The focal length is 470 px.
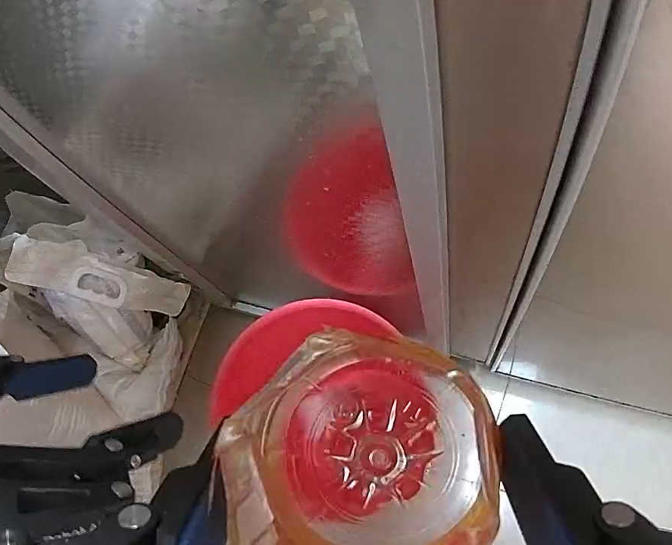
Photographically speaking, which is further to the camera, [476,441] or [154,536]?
[476,441]

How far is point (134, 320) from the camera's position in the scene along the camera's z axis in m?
0.541

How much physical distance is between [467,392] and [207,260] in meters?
0.401

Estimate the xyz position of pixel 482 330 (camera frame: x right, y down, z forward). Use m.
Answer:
(0.130, 0.051, 0.391)

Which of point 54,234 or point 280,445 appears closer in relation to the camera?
point 280,445

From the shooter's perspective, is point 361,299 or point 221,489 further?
point 361,299

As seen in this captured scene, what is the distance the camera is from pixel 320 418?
0.313 ft

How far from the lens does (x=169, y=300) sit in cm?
56.3

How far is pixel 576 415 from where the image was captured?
1.935 feet

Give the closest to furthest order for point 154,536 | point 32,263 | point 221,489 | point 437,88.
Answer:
point 154,536 < point 221,489 < point 437,88 < point 32,263

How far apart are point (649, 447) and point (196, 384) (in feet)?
2.247

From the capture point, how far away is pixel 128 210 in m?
0.383

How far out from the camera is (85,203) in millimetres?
363

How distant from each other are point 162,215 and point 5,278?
0.224m

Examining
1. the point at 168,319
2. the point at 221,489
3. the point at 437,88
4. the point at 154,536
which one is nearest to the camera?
the point at 154,536

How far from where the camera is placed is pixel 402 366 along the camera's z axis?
10.1 centimetres

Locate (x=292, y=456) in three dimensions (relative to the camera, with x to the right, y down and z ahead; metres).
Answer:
(-0.010, 0.039, 0.092)

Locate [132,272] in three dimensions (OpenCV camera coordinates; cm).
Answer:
(-24.5, -0.3, 51.6)

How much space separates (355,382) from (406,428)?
15 mm

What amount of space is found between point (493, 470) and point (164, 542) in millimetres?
71

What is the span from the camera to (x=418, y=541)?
84 mm

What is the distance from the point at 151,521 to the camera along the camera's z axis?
7.2 centimetres
